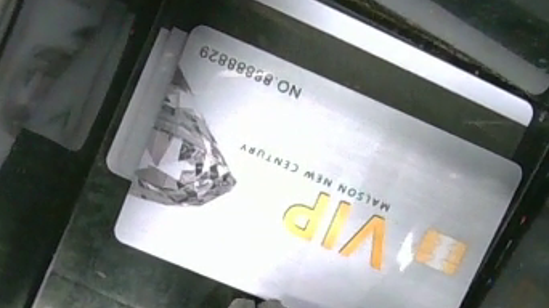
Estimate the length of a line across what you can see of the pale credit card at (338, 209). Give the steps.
Real size ≈ 9.2 cm
Endpoints: (126, 117), (478, 270)
Apparent size = √((478 − 126)² + (270 − 117)²) = 384 px
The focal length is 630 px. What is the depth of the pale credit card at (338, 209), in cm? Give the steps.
Depth = focal length × real size / apparent size = 630 × 9.2 / 384 = 15.1 cm
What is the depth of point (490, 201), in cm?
15.1
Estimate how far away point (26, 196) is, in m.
0.111
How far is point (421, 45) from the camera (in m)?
0.144
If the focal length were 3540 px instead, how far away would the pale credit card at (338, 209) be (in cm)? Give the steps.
Depth = focal length × real size / apparent size = 3540 × 9.2 / 384 = 84.8 cm
